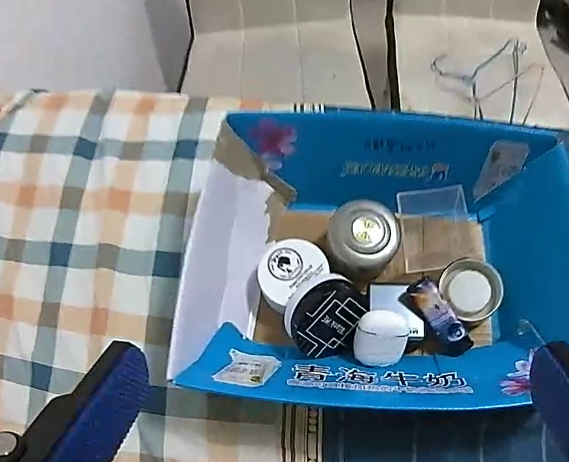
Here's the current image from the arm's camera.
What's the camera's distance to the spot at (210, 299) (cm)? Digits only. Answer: 41.7
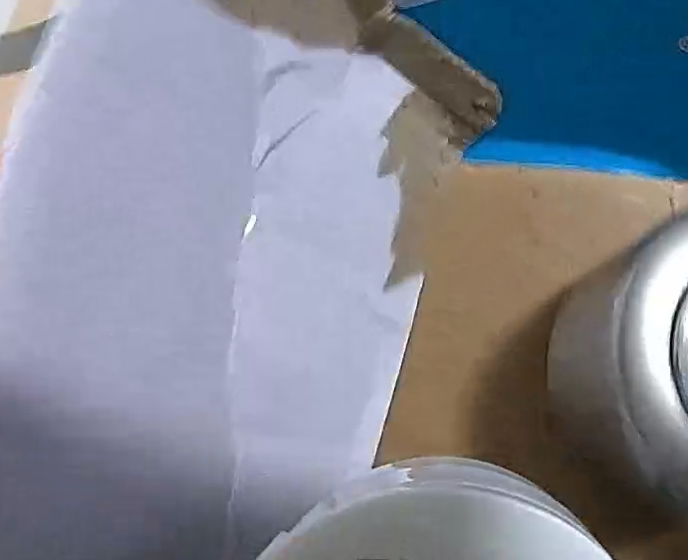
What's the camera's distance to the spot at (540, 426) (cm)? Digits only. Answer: 16.9
